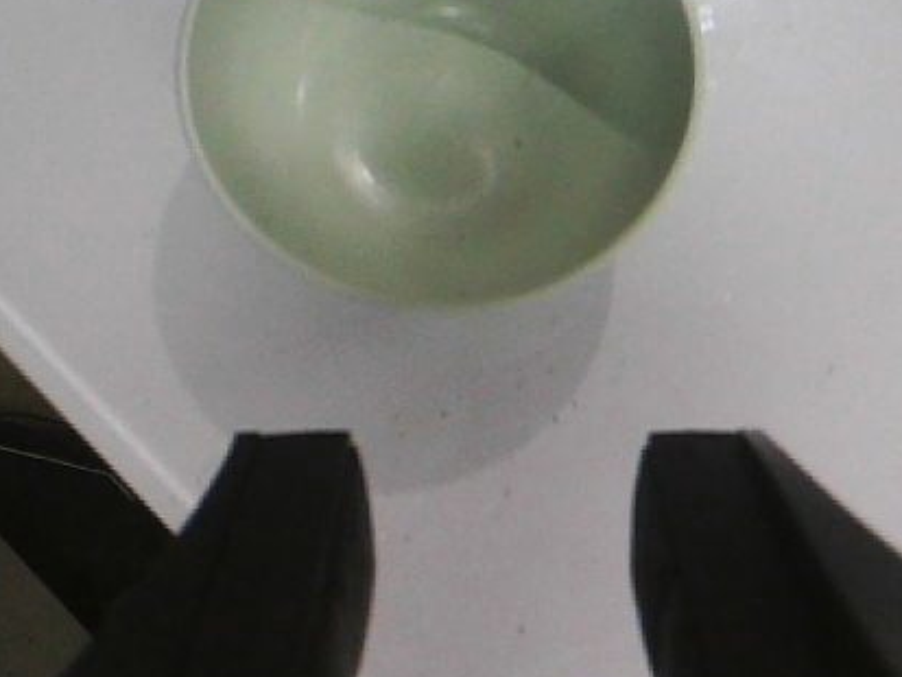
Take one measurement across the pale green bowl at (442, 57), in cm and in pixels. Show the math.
Physical size ≈ 13.1 cm
Edge pixels: (182, 74), (693, 74)
Apparent size = 693 − 182 = 511 px
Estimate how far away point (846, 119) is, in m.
0.342
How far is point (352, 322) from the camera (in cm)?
32.0
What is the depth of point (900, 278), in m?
0.328
